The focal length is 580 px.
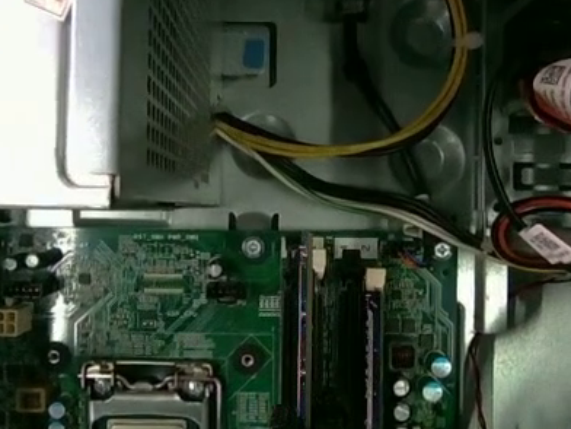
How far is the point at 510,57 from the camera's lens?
0.734ft

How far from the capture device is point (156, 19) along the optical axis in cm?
10.6

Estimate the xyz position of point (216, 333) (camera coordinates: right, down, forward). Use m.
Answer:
(-0.027, 0.045, 0.222)

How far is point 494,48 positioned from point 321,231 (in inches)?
3.90

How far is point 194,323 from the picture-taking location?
0.222m

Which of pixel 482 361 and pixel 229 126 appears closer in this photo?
pixel 229 126

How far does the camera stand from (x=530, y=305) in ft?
0.786

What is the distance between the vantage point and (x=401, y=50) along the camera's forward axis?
232mm

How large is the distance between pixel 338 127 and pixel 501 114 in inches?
2.52

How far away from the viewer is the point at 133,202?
9.1 cm

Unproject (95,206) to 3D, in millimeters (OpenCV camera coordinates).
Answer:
(-27, -1, 81)

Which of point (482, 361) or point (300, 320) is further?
point (482, 361)

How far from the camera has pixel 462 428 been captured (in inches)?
9.04

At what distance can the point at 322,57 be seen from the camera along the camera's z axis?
0.232 m

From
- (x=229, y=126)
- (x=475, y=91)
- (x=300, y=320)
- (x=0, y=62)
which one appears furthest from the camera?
(x=475, y=91)

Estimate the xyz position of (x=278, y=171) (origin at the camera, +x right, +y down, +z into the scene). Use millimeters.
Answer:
(-2, -16, 213)

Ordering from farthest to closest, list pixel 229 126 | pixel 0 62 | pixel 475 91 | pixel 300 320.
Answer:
pixel 475 91 > pixel 229 126 > pixel 300 320 > pixel 0 62

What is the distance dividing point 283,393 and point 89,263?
0.293 ft

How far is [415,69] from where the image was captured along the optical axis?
0.763ft

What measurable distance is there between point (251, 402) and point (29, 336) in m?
0.089

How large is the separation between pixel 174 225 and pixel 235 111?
0.170 feet

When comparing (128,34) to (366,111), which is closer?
(128,34)

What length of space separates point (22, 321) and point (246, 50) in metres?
0.136
